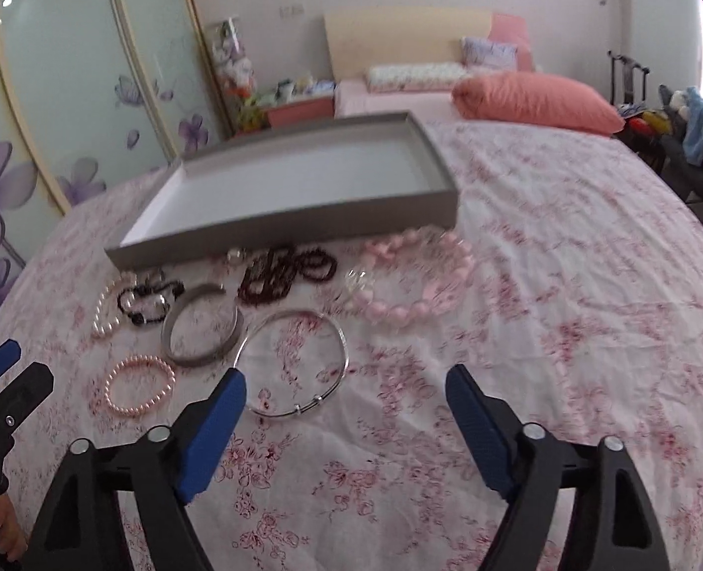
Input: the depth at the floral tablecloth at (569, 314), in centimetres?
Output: About 15.5 cm
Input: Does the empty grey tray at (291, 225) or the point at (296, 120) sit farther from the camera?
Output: The point at (296, 120)
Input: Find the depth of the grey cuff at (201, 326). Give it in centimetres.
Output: About 19.0 cm
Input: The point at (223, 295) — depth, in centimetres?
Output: About 20.7 cm
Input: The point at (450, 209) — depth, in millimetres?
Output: About 209 mm
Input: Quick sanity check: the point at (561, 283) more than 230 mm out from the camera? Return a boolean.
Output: False
